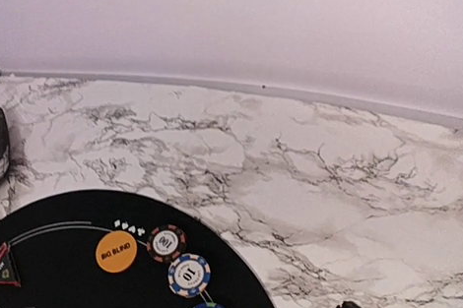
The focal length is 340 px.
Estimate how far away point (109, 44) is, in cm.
52.7
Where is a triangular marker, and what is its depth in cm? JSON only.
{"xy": [0, 273], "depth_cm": 37.0}
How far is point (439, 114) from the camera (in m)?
0.354
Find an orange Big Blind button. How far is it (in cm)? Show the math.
Position in the image: (116, 251)
Opposite edges: (100, 267), (131, 236)
Size in pixels = √((131 - 100)² + (267 - 236)²) = 44 px
Real size ≈ 4.8 cm
Depth = focal length × real size / size in pixels = 340 × 4.8 / 44 = 37.1 cm
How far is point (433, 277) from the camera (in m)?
0.251
